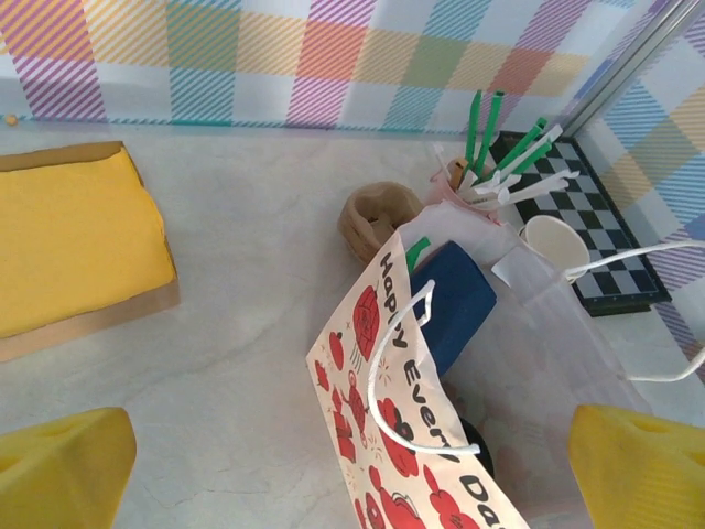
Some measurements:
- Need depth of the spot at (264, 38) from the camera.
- Roughly 57.5 cm.
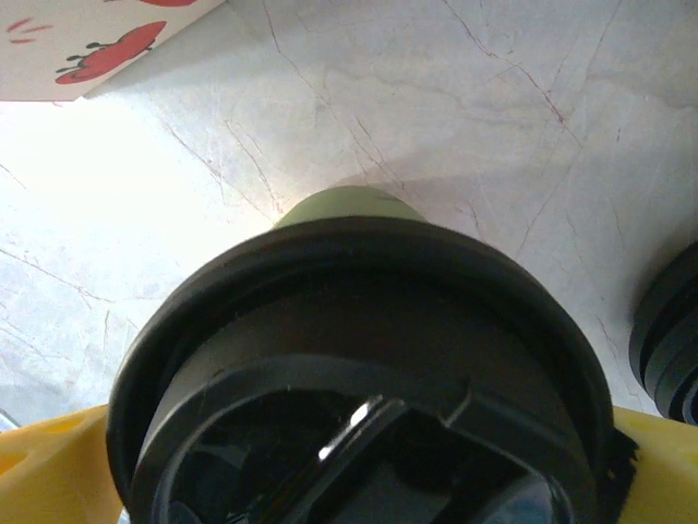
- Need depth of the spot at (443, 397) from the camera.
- Roughly 6.3 cm.
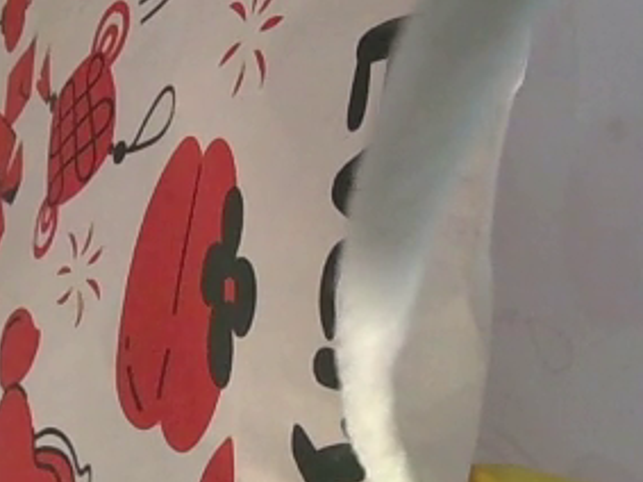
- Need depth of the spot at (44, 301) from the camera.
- Roughly 20.9 cm.
